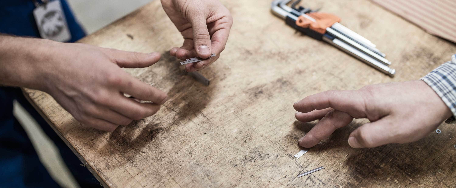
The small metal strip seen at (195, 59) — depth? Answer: ~0.371 meters
